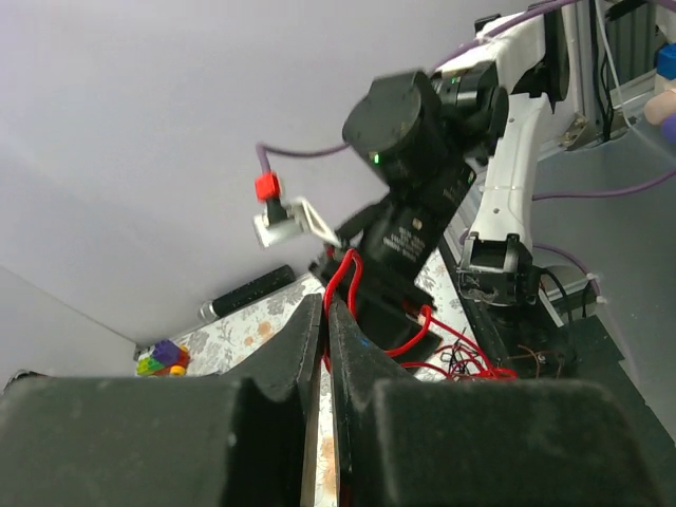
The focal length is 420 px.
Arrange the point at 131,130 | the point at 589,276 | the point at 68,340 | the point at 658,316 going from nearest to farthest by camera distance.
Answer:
the point at 658,316 < the point at 589,276 < the point at 131,130 < the point at 68,340

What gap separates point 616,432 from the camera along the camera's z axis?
0.103ft

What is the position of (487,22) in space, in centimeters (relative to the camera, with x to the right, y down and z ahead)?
(18.9, -28.0, 49.0)

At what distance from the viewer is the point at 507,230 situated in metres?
0.475

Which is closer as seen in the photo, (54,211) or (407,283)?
(407,283)

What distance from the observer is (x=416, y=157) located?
10.85 inches

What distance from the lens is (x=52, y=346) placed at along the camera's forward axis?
0.788m

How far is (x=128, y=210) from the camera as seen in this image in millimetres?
713

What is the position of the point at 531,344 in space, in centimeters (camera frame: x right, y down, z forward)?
(25.9, 11.2, 52.7)

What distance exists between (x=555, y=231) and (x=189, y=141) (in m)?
0.572

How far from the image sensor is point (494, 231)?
1.581 ft

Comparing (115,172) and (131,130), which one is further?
(115,172)

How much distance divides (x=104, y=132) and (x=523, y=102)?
1.907ft

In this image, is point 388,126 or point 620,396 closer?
point 620,396

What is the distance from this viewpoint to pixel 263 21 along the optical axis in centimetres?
53.6

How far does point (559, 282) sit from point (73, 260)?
823mm

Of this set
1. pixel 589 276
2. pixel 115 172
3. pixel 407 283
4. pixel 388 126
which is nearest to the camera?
pixel 388 126

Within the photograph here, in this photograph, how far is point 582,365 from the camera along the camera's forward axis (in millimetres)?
489

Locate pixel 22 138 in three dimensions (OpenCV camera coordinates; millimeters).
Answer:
(-451, -174, 600)

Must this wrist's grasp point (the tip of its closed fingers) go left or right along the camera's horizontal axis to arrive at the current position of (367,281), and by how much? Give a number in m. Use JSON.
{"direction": "right", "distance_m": 0.027}

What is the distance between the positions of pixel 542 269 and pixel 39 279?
0.872 m

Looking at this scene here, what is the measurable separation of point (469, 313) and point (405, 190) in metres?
0.358

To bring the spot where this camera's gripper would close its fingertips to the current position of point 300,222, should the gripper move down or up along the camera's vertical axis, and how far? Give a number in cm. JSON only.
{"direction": "up", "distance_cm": 4.4}

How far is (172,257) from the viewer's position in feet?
2.627

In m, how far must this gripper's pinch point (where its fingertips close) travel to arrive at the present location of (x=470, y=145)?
0.238

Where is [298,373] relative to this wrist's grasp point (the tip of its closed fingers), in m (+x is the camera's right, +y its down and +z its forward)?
(-0.005, 0.005, -0.069)

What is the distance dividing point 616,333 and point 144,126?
27.31 inches
